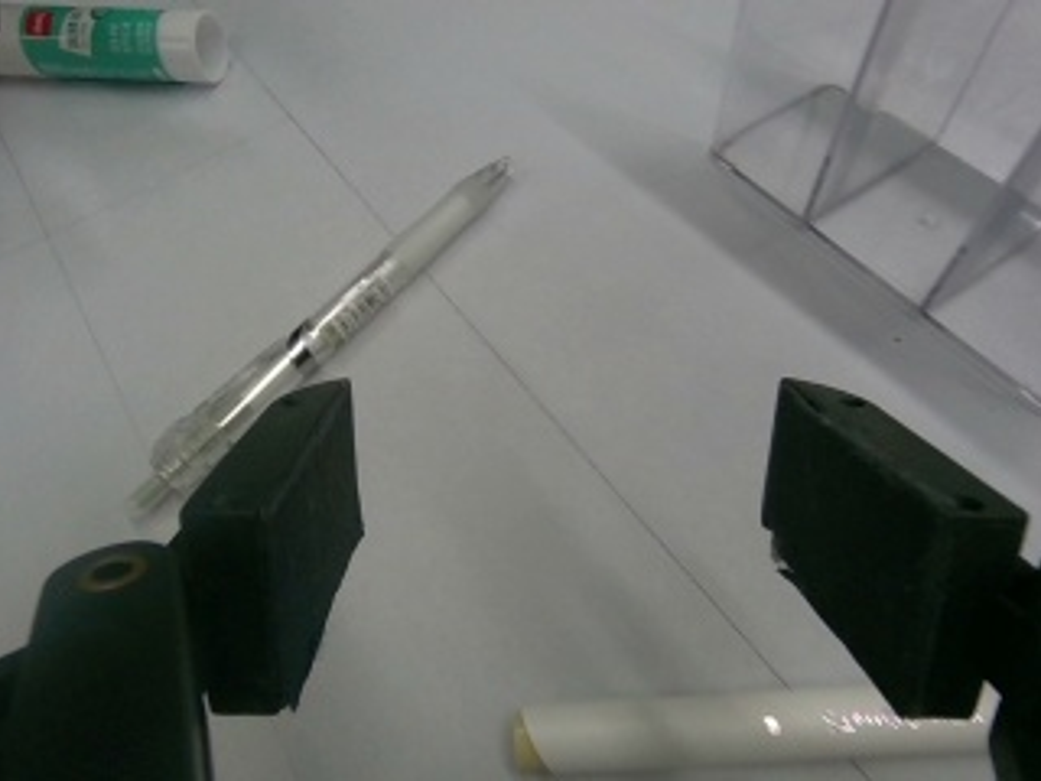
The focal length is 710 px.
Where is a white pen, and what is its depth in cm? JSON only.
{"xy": [200, 434], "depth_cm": 18.9}
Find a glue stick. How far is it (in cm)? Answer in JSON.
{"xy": [56, 40], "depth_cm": 25.8}
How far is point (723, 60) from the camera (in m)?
0.253
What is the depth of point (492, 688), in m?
0.151
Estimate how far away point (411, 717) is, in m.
0.149
